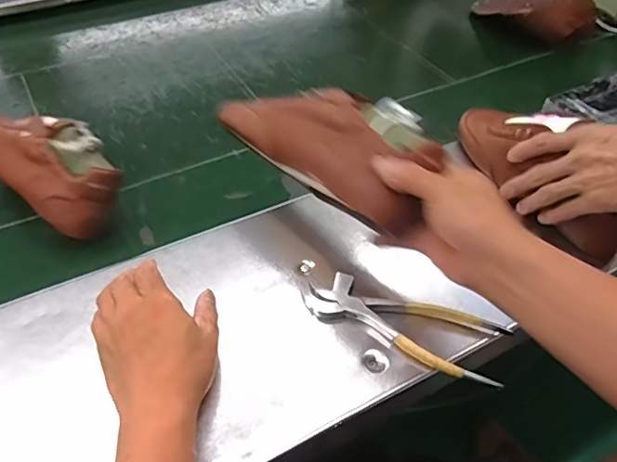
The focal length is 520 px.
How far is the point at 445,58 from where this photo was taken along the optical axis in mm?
1507

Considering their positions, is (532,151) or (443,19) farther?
(443,19)

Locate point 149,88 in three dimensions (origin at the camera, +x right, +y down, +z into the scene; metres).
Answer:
(-0.255, -0.228, 0.824)

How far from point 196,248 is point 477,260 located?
28.8 centimetres

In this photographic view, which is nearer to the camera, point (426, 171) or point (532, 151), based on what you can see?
point (426, 171)

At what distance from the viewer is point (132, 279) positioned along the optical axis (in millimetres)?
457

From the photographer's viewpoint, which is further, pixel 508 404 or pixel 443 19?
pixel 443 19

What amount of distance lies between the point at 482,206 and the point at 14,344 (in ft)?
1.38

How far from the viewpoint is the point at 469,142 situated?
2.133 ft

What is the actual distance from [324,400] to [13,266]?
379 mm

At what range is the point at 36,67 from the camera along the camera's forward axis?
0.85 meters

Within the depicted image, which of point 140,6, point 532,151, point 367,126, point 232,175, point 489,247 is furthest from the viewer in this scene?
point 140,6

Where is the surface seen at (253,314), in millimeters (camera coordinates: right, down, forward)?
(-53, 80, 498)

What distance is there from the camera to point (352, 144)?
450 mm

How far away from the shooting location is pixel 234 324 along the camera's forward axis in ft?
1.60

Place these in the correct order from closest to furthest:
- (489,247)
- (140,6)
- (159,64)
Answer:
1. (489,247)
2. (159,64)
3. (140,6)

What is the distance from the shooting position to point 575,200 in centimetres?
51.4

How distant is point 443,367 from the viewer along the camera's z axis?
44.7 cm

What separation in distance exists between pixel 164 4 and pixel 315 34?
1.291 ft

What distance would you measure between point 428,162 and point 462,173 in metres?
0.03

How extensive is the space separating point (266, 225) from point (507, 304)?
0.30 meters

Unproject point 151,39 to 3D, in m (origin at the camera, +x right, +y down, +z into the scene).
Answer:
(-0.283, -0.347, 0.933)

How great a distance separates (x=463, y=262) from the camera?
0.40m
